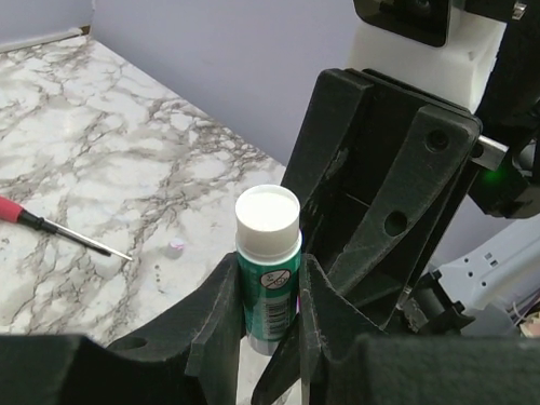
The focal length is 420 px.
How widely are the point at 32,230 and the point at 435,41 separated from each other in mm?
491

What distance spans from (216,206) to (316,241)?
0.479 meters

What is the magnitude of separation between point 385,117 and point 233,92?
704mm

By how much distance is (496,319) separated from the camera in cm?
77.1

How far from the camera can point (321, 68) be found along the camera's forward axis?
74.8 cm

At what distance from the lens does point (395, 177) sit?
0.507 feet

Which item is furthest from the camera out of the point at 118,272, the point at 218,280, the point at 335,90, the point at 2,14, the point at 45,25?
the point at 45,25

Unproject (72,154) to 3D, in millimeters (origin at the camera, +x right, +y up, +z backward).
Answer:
(-279, 67, -615)

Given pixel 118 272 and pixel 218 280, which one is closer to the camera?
pixel 218 280

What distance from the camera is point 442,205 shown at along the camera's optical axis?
15.6cm

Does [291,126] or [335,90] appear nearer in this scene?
[335,90]

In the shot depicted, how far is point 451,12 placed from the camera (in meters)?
0.143

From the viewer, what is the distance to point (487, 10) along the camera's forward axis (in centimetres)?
14.5

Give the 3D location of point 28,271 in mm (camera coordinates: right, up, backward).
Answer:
(-260, -75, -465)

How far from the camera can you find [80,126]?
26.06 inches

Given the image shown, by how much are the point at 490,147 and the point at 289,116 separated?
67.3 cm

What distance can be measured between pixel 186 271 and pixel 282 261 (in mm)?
456

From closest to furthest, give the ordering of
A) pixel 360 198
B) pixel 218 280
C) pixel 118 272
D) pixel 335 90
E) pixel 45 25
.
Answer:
pixel 218 280 → pixel 335 90 → pixel 360 198 → pixel 118 272 → pixel 45 25

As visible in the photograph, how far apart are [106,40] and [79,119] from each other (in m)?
0.314

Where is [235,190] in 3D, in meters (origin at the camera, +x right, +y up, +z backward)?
(-0.056, 0.020, -0.718)

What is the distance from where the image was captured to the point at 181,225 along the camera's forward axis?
0.610 meters

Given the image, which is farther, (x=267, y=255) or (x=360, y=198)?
(x=360, y=198)

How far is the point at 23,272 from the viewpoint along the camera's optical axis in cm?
46.2
